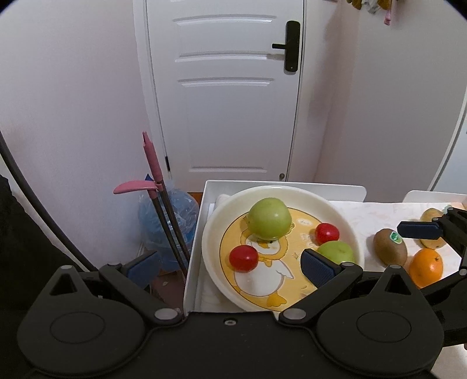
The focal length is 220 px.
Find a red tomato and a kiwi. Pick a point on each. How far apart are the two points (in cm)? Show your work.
Red tomato: pixel (244, 257), depth ≈ 23.7 cm
Kiwi: pixel (390, 246), depth ≈ 23.6 cm
Offset in the image plane ≈ 20.4 cm
Depth offset = 23.7 - 23.6 = 0.1 cm
Total distance = √(offset in the image plane² + depth offset²) = √(20.4² + 0.1²) = 20.4 cm
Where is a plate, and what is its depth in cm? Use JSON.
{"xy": [276, 284], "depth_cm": 23.6}
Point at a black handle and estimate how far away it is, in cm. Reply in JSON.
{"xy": [292, 28], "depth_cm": 75.2}
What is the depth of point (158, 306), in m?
0.06
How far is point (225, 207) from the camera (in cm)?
29.1
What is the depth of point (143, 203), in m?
0.92
